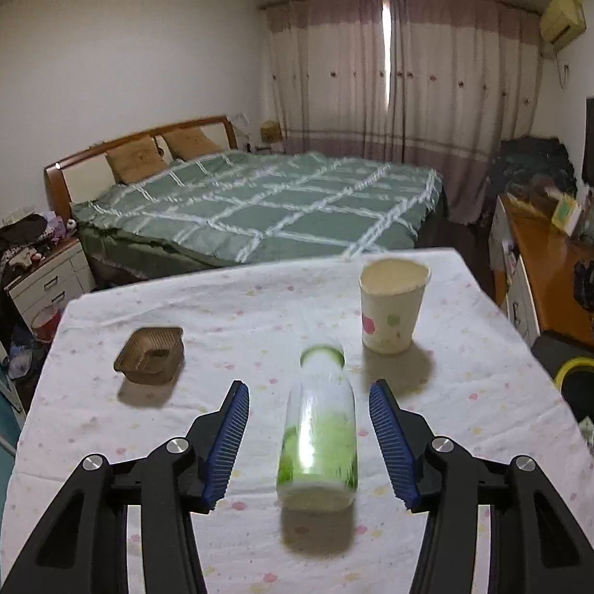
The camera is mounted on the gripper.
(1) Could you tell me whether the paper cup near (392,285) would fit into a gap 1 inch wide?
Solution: no
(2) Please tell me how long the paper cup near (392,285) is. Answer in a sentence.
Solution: At its longest, the paper cup near (392,285) measures roughly 3.8 inches.
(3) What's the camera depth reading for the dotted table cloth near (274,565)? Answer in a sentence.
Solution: Relative to the camera, the dotted table cloth near (274,565) sits at a depth of 5.8 inches.
